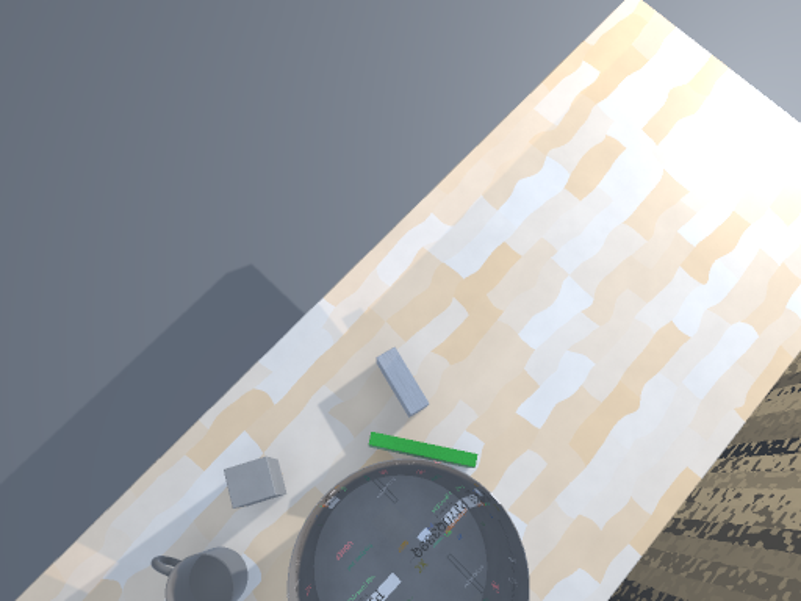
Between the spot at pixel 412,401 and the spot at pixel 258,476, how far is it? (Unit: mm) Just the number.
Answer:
224
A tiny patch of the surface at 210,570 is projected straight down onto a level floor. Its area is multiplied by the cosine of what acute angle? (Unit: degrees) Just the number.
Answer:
0
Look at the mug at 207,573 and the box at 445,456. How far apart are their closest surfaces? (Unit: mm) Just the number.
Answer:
215
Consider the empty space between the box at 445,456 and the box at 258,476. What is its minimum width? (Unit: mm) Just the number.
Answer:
121
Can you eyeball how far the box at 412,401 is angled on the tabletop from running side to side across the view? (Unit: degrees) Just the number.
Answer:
59
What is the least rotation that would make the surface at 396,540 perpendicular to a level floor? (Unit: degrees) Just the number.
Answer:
90
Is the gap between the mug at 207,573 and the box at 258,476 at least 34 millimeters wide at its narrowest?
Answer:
yes
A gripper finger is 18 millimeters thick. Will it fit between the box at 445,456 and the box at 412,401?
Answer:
yes
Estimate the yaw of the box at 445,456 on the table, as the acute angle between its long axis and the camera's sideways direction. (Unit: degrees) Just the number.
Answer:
12
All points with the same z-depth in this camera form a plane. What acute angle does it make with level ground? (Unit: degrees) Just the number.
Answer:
15
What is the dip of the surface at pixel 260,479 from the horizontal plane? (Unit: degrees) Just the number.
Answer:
0
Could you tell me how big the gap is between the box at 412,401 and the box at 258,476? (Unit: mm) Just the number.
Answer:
181
